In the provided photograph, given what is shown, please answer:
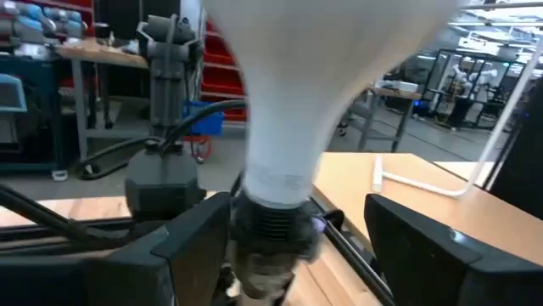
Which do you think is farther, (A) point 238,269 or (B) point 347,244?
(B) point 347,244

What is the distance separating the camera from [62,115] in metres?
1.82

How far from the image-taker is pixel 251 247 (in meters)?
0.12

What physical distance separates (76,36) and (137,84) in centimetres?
69.4

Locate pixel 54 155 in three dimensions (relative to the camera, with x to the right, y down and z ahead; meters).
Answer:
(-1.496, 0.007, 1.855)

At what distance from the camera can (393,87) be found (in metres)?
3.06

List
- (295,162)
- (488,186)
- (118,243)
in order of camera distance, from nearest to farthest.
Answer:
(295,162), (118,243), (488,186)

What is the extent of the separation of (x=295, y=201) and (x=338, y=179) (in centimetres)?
80.9

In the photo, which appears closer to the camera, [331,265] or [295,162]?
[295,162]

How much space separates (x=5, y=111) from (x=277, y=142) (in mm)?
2278

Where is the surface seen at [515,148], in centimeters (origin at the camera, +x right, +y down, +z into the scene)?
(91.3, -2.2, 102.1)

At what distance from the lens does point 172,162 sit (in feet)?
0.82

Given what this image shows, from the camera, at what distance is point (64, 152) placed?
1897 millimetres

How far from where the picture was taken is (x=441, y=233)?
2.78 inches

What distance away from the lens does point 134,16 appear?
294.5 centimetres

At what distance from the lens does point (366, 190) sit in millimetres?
855

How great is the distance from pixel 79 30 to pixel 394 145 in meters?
3.44

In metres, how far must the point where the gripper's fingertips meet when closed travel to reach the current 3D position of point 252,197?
0.02

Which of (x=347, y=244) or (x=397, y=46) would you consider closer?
(x=397, y=46)

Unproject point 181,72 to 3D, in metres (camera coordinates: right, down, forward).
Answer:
(-0.127, -0.112, 0.376)

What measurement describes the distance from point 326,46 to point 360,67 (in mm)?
15

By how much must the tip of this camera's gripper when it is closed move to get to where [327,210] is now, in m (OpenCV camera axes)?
(0.136, 0.135, 0.639)

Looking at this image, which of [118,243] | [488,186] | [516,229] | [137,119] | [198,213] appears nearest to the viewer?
[198,213]

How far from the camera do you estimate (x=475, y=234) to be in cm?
73.9

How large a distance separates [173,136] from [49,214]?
34.8 centimetres

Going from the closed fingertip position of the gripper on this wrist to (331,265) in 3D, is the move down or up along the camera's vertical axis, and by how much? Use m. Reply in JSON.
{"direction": "down", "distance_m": 0.196}

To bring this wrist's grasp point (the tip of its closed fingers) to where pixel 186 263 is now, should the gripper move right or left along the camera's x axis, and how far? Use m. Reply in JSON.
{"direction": "left", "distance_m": 0.031}
